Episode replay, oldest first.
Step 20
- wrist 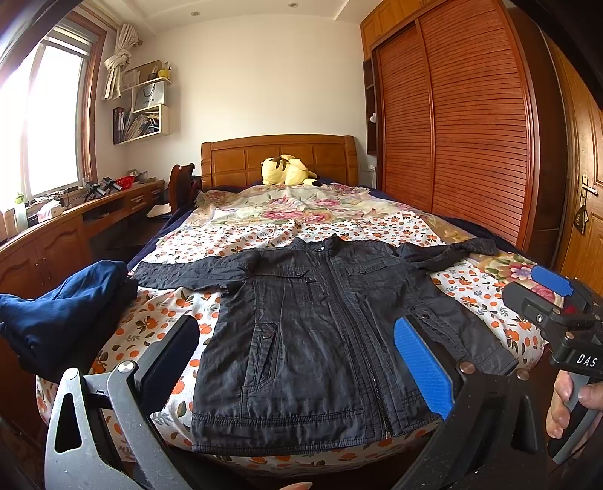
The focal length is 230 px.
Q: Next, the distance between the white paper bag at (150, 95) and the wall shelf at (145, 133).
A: The distance is about 0.38 m.
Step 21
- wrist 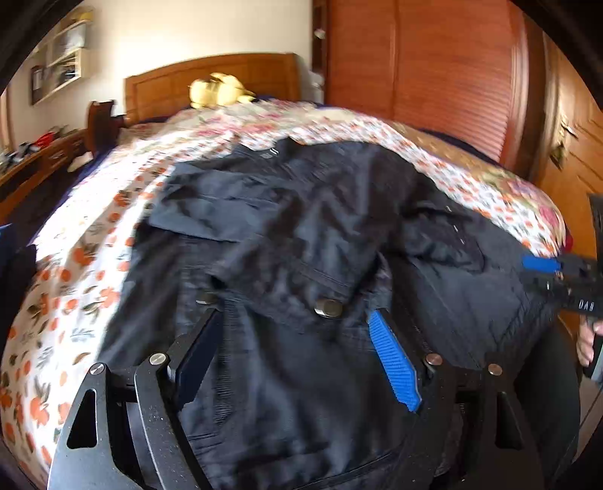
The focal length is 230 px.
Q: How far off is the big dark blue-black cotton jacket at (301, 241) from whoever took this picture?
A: It's about 0.20 m away.
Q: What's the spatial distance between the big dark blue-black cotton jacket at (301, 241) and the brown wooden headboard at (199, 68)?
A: Straight line: 1.88 m.
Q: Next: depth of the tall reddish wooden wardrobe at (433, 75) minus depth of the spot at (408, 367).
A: By about 0.60 m.
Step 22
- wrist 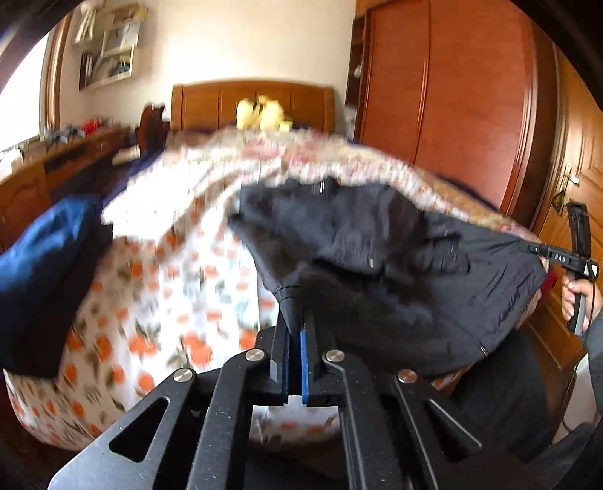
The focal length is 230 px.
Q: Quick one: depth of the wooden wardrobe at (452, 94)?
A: The depth is 0.78 m.
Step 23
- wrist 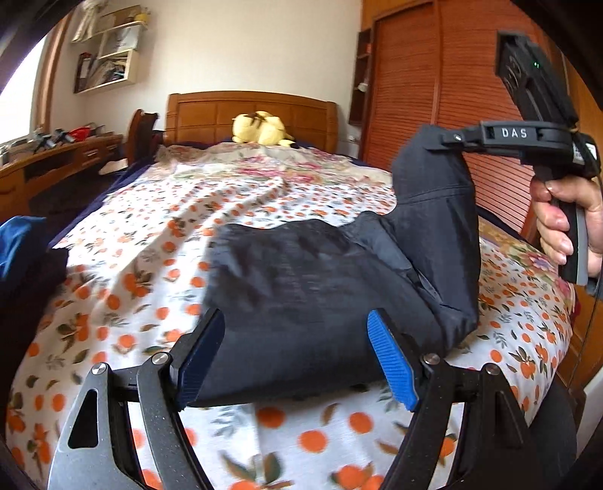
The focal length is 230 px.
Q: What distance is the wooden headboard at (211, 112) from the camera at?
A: 1.46 m or so.
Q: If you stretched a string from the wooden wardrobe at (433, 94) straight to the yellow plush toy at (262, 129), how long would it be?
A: Approximately 1.15 m.
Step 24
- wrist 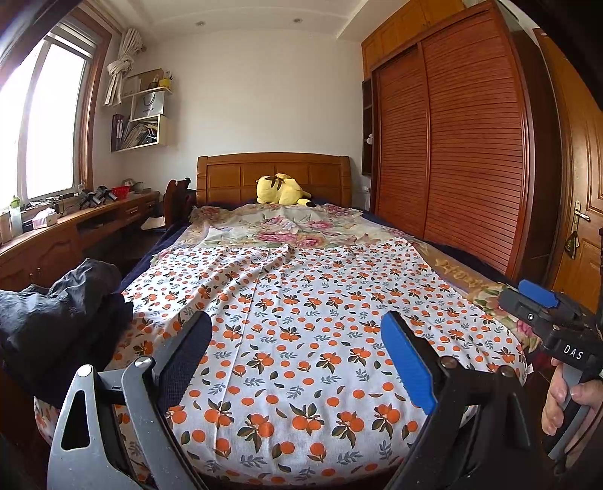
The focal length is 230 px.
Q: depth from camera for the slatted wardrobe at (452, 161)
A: It's 0.94 m away.
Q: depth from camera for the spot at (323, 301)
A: I'd estimate 0.66 m.
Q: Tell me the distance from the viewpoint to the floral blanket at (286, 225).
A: It's 1.46 m away.
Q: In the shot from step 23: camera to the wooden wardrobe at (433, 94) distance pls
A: Roughly 0.89 m from the viewpoint.
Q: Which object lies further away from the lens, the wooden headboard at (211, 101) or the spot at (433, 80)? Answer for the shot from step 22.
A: I'd go with the wooden headboard at (211, 101).
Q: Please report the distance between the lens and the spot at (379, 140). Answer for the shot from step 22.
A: 1.48 m, roughly.
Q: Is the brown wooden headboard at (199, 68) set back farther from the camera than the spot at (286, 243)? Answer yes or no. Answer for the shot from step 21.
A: yes
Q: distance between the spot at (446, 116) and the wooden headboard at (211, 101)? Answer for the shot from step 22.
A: I'd say 1.68 m.
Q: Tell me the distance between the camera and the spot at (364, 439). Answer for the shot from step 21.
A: Maybe 0.09 m.
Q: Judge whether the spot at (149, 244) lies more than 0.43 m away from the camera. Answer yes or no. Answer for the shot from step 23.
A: no
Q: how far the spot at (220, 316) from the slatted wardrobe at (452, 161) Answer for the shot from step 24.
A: Roughly 1.25 m.
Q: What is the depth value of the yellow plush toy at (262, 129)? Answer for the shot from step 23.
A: Approximately 1.45 m.
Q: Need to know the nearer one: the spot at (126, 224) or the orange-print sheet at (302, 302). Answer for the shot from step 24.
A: The orange-print sheet at (302, 302) is the nearer one.
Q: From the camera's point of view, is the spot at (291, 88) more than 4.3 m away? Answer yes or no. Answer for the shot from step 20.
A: no
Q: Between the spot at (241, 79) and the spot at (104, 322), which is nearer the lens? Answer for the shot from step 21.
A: The spot at (104, 322) is closer to the camera.
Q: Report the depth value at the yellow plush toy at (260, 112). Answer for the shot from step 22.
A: 1.50 m.
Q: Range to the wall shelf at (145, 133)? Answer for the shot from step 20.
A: Roughly 1.57 m.
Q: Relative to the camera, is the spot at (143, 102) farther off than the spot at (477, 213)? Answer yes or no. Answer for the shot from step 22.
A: yes
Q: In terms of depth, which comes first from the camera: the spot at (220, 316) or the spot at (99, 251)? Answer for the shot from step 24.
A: Looks like the spot at (220, 316).
